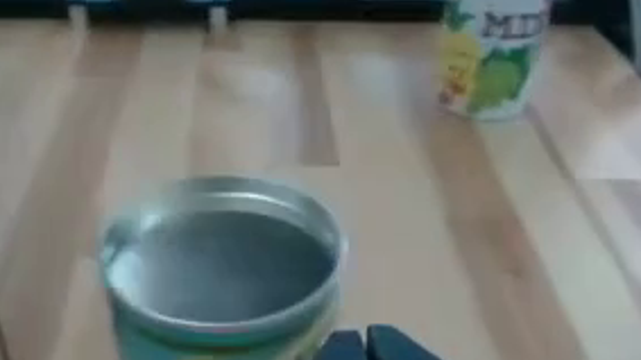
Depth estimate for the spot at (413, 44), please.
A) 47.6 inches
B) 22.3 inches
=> B) 22.3 inches
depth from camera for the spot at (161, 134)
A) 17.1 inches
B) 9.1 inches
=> A) 17.1 inches
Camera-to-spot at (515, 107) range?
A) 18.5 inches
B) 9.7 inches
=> A) 18.5 inches
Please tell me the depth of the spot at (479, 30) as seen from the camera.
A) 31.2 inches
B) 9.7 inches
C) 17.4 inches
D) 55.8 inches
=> C) 17.4 inches
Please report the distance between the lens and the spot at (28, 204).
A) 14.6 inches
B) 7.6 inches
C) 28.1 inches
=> A) 14.6 inches
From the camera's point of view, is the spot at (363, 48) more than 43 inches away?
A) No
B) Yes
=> A) No
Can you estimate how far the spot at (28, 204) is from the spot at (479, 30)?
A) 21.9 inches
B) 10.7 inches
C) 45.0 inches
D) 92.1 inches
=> B) 10.7 inches
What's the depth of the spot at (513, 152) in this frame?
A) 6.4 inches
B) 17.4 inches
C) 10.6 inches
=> B) 17.4 inches
